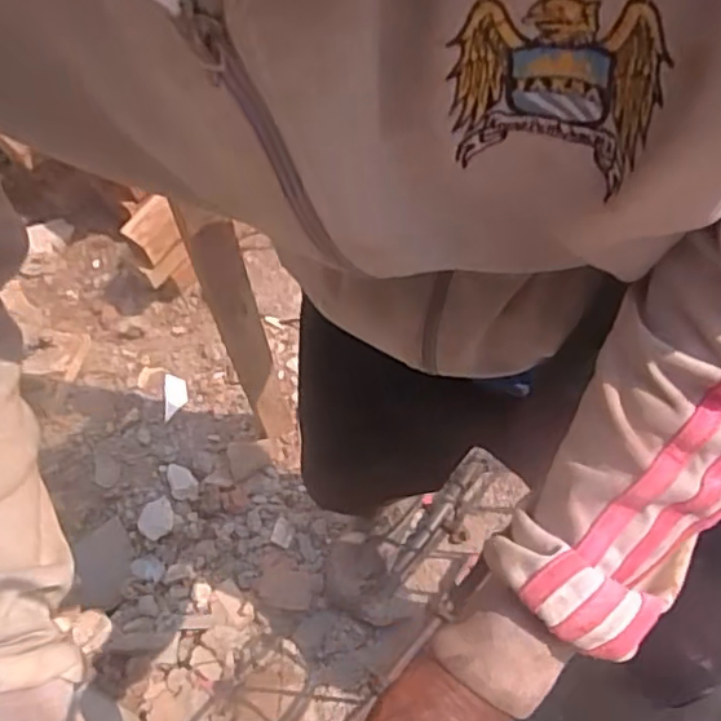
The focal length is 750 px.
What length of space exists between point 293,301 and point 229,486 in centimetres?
42.2

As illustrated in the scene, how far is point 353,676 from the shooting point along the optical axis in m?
1.186

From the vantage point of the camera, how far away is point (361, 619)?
4.039 feet

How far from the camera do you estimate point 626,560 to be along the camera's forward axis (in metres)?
0.311

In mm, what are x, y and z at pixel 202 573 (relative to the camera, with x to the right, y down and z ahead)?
(-280, 383, 1298)

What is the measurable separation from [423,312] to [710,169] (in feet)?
0.809

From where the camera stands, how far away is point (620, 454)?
0.315 m

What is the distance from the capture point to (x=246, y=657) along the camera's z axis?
122.3cm

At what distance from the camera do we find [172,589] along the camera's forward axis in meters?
1.293

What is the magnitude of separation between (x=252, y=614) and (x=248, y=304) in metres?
0.535

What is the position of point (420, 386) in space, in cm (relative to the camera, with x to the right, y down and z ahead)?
(5.5, 3.0, 68.2)

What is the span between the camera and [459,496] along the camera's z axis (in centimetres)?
130.1

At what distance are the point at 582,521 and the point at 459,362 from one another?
15.1 centimetres

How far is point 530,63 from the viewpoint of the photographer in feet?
0.731

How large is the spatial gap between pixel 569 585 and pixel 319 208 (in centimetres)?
17.4

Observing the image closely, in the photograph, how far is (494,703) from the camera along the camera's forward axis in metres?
0.306

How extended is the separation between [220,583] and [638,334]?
1.103 m

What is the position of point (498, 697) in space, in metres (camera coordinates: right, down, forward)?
(0.061, 0.149, 0.306)

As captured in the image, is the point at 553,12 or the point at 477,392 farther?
the point at 477,392
